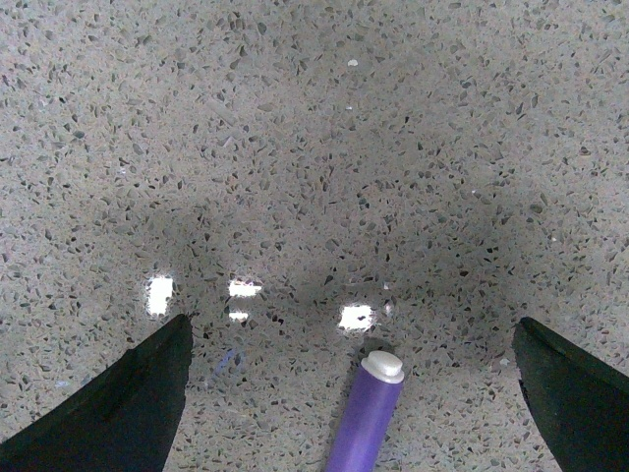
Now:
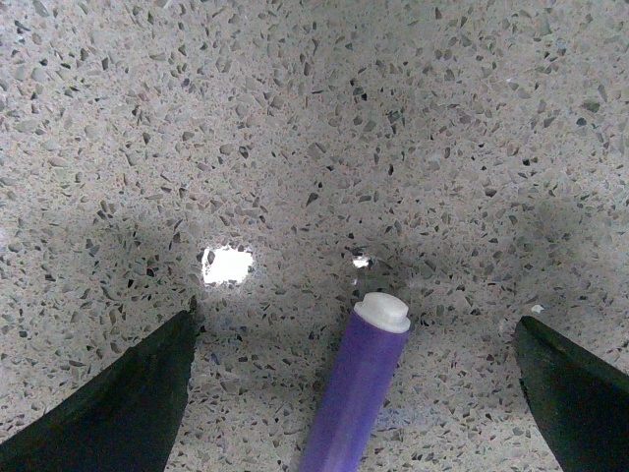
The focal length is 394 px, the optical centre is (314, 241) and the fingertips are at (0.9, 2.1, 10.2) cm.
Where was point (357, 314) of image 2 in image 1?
[362, 367]
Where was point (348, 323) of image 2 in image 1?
[356, 375]
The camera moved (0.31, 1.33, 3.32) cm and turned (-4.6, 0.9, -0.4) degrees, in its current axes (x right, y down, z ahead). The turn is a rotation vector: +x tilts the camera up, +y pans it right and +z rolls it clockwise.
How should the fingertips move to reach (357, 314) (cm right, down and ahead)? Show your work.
Match in image 1: (362, 367)
Lens distortion: small, but the point shifts too little to triangulate reliably
Estimated depth ≈ 9.9 cm
Right of the camera = (x − centre x) × depth / focal length = (357 − 314) × 9.9 / 394 = 1.1 cm
Down from the camera = (y − centre y) × depth / focal length = (314 − 241) × 9.9 / 394 = 1.8 cm
From the fingertips = (right, down, depth) − fingertips = (1.1, 1.8, 9.9) − (0.9, 2.1, 10.2) = (0.2, -0.3, -0.3) cm
Is that point where the fingertips would close? yes
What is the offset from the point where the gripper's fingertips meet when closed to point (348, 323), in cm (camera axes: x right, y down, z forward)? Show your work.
Match in image 1: (356, 375)
Lens distortion: small
With the camera's turn undone = (356, 375) rotated by (4.6, -0.9, 0.4) degrees = (348, 341)
Shift in y = 341 − 323 = 18 px
Pixels from centre = 341 − 241 = 100 px
Depth = (focal length × move down − pixels from centre × move ahead) / shift = (394 × 1.33 − 100 × 3.32) / 18 = (524.02 − 332) / 18 = 192.02 / 18 = 10.7 cm
Right of the camera = (x − centre x) × depth / focal length = (348 − 314) × 10.7 / 394 = 0.9 cm
Down from the camera = (y − centre y) × depth / focal length = (323 − 241) × 10.7 / 394 = 2.2 cm
From the fingertips = (right, down, depth) − fingertips = (0.9, 2.2, 10.7) − (0.9, 2.1, 10.2) = (0.0, 0.1, 0.5) cm
Is that point where the fingertips would close? yes
